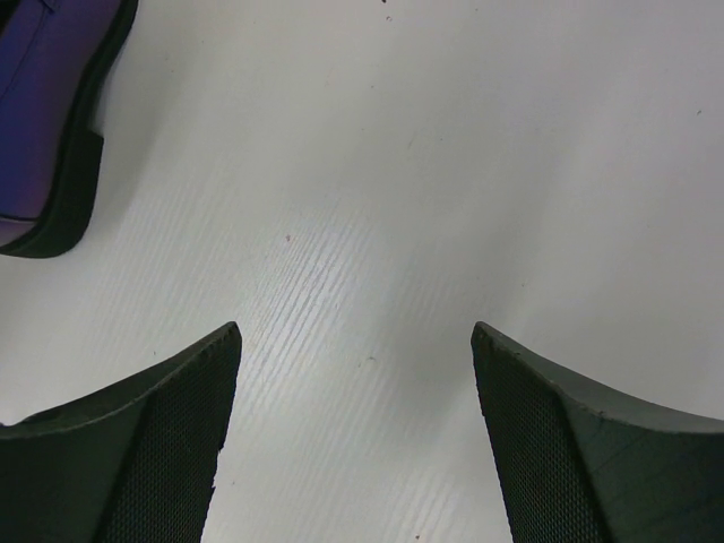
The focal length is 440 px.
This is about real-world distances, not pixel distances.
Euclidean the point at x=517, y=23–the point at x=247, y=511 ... 31.2cm
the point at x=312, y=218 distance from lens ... 25.3cm
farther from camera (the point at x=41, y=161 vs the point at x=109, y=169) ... the point at x=109, y=169
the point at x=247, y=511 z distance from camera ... 25.2cm
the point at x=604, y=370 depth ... 22.0cm
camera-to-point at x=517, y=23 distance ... 23.7cm
